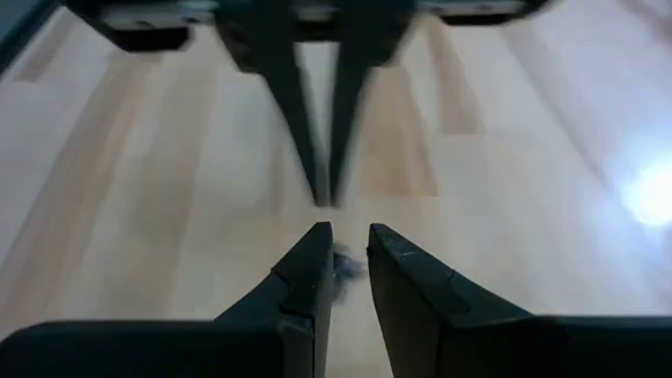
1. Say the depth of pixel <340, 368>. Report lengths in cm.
Along the camera's viewing axis, pixel <340, 368> is 15.1 centimetres out.
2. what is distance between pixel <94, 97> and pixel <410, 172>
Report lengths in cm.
The actual distance between pixel <94, 97> and pixel <410, 172> is close to 20.2 centimetres.
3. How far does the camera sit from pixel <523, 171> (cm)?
The depth of pixel <523, 171> is 22.6 centimetres.
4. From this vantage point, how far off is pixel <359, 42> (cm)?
From the lens, pixel <359, 42> is about 13.4 centimetres away.
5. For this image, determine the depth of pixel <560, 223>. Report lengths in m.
The distance from the camera to pixel <560, 223> is 0.205 metres.
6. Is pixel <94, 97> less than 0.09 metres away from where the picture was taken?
nope
